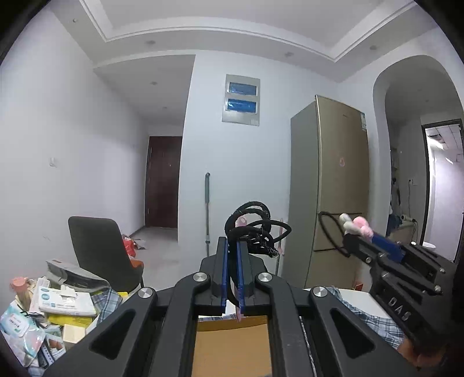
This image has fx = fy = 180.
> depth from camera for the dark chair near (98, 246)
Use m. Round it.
0.7
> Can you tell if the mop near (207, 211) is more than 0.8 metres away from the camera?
yes
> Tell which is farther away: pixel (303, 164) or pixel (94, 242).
pixel (303, 164)
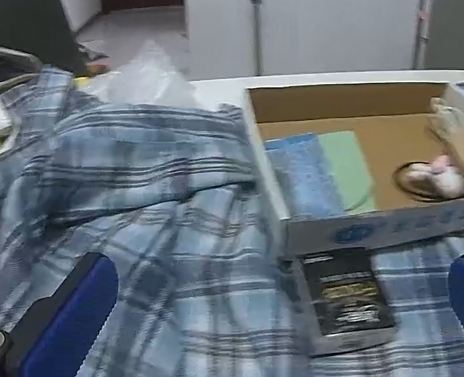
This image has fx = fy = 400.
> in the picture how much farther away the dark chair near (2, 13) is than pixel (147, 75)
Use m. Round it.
0.3
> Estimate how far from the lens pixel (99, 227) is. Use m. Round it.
0.3
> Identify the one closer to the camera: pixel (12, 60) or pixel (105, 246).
pixel (105, 246)
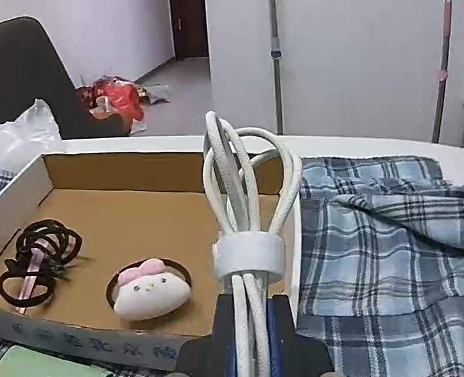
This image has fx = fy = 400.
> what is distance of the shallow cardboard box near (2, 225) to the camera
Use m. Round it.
0.3
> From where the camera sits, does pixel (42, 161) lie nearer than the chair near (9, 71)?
yes
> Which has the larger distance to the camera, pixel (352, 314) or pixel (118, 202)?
pixel (118, 202)
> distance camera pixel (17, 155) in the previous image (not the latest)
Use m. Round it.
0.3
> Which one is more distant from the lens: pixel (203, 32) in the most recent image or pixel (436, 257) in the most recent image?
pixel (203, 32) in the most recent image
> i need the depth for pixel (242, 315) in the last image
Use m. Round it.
0.1
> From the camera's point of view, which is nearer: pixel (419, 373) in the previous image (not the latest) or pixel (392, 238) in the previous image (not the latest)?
pixel (419, 373) in the previous image (not the latest)
